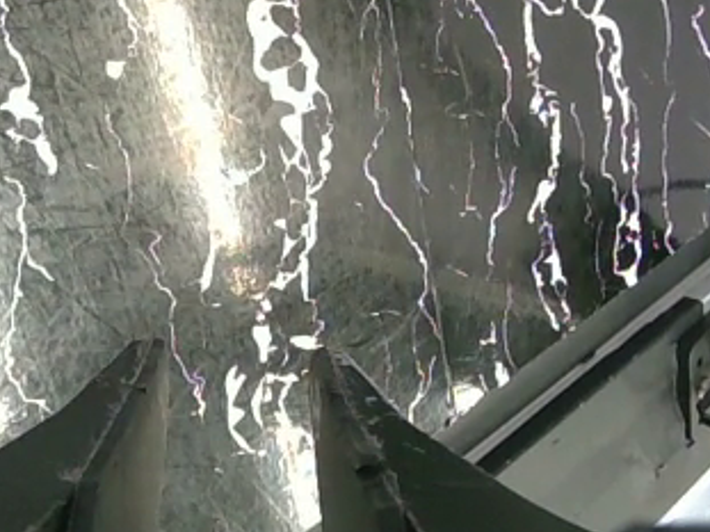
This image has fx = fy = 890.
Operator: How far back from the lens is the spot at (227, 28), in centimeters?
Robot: 27.9 cm
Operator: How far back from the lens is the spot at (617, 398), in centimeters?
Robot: 49.2 cm
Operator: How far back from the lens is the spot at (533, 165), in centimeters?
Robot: 40.1 cm
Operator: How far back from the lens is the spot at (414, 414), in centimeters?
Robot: 38.3 cm
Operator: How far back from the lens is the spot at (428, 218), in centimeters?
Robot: 36.3 cm
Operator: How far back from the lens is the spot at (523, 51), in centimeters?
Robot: 38.1 cm
